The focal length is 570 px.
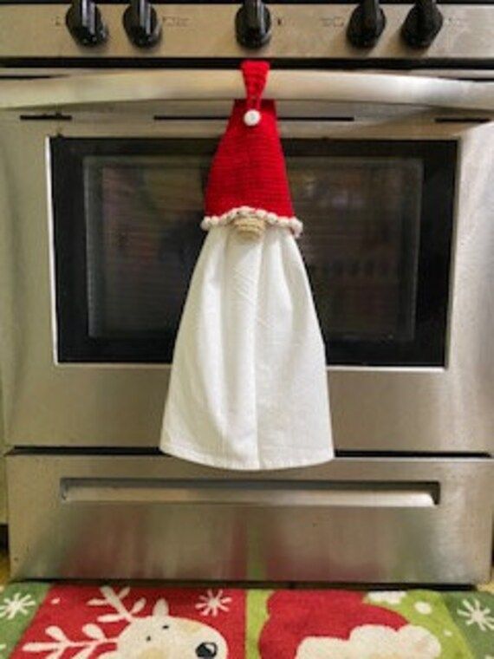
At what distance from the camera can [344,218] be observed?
30.3 inches

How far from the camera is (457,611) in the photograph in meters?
0.79

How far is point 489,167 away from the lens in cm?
74

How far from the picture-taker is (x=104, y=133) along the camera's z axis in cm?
74

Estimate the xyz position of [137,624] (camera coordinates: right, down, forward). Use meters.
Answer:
(-0.15, 0.39, 0.76)

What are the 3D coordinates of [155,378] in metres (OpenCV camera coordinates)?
(-0.13, 0.07, 0.79)

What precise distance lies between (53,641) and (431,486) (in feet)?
1.80

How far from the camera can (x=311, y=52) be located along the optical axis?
29.2 inches

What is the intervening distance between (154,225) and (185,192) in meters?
0.06

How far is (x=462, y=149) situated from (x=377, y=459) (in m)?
0.43

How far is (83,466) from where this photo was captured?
815 millimetres

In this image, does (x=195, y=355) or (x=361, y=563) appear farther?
(x=361, y=563)

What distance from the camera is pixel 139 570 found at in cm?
85

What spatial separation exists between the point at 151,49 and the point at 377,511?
27.6 inches

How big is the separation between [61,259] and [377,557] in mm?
618

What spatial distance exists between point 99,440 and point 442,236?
1.81ft

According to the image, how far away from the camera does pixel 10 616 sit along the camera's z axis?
30.5 inches

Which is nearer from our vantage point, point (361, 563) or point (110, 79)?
point (110, 79)

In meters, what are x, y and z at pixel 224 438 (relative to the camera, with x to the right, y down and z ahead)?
(-0.03, 0.14, 0.72)

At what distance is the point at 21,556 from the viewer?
0.84 m
